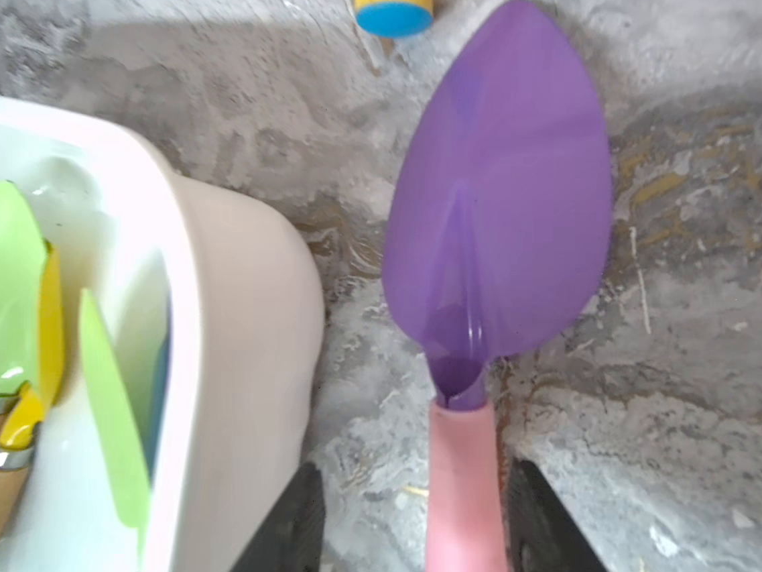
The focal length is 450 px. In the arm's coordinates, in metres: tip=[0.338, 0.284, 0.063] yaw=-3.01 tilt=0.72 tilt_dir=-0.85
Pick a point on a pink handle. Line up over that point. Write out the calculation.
Pink handle: pixel (466, 506)
Where the gripper would land: (458, 457)
Gap right in the image ≈ 0.003 m
Gap up in the image ≈ -0.011 m
Image right, in the arm's axes = (cos(yaw), sin(yaw)) = (cos(-3.01), sin(-3.01)) = (-0.991, -0.131)
Image up, in the arm's axes = (-sin(yaw), cos(yaw)) = (0.131, -0.991)
Move = gap right · image right + gap up · image up = 0.003 · (-0.991, -0.131) + (-0.011) · (0.131, -0.991) = (-0.004, 0.011) m
New position = tip + move = (0.338, 0.284) + (-0.004, 0.011) = (0.334, 0.295) m
Distance to move = √((-0.004)² + 0.011²) = 0.012 m
Lined up to begin with (within 0.02 m)? 0.012 < 0.02, so yes
